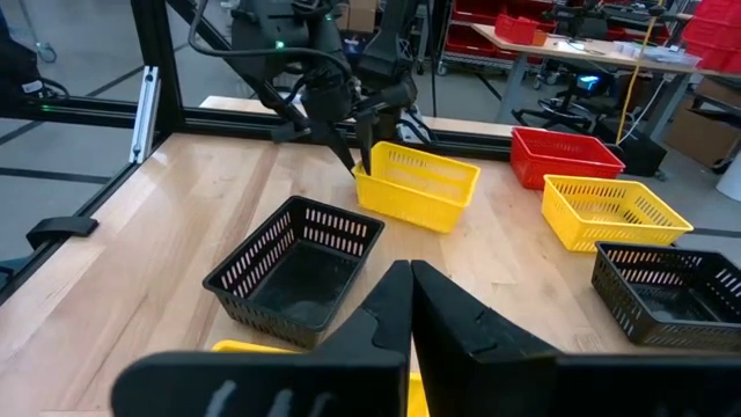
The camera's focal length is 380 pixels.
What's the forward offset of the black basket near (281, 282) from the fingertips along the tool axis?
23.4cm.
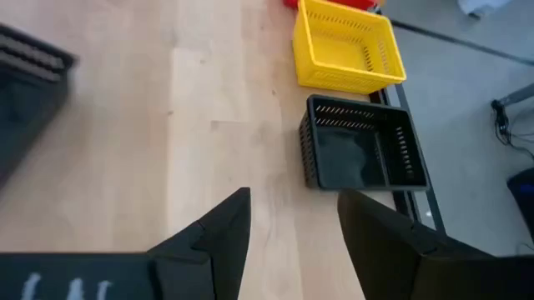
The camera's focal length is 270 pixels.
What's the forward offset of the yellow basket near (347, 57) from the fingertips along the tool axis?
36.1cm.
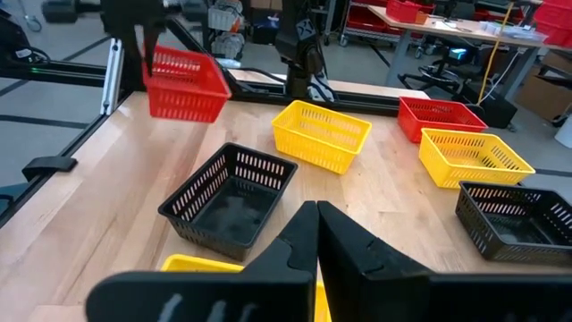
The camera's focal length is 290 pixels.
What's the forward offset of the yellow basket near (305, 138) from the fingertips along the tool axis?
34.3cm.
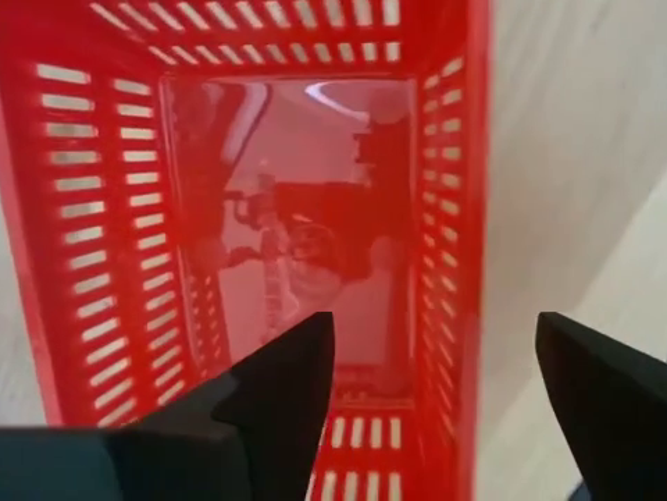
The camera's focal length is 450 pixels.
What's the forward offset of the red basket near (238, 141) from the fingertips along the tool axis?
4.7cm.
